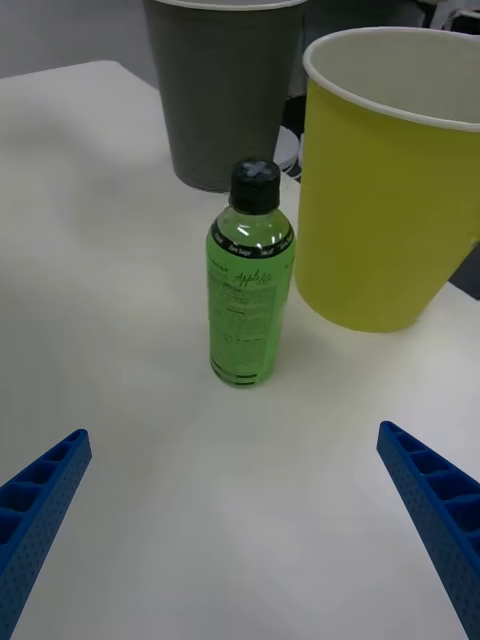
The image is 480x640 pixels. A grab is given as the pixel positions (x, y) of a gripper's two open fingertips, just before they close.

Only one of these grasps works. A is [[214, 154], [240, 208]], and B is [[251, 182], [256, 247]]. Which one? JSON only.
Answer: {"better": "B", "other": "finger_hits_object"}

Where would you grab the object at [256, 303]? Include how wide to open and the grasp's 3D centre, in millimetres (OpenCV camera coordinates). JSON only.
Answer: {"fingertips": [[201, 213], [285, 193]], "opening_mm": 62, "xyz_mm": [6, -79, 260]}

